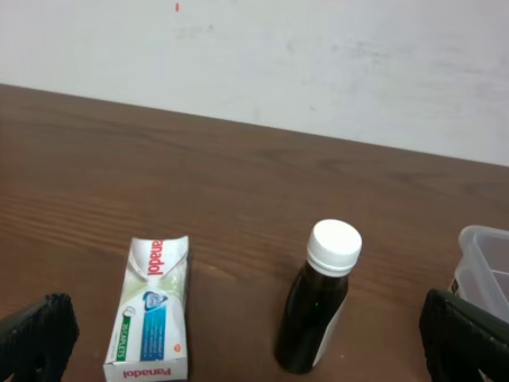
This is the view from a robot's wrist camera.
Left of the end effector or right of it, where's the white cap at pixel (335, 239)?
Right

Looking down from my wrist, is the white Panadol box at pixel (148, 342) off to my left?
Yes

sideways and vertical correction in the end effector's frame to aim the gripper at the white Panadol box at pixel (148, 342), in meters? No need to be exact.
Left by 0.06 meters, down by 0.12 meters

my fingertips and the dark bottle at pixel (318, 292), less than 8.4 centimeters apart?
No

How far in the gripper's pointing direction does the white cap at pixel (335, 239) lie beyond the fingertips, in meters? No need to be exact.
0.11 meters

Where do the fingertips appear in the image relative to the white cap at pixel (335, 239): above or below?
Below

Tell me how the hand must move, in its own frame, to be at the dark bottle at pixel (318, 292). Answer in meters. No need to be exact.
Right by 0.05 meters, down by 0.09 meters, forward by 0.10 meters

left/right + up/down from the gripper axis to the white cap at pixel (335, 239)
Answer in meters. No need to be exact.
Right by 0.06 meters, down by 0.05 meters

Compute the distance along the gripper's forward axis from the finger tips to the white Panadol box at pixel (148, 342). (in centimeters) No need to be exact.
9 centimeters

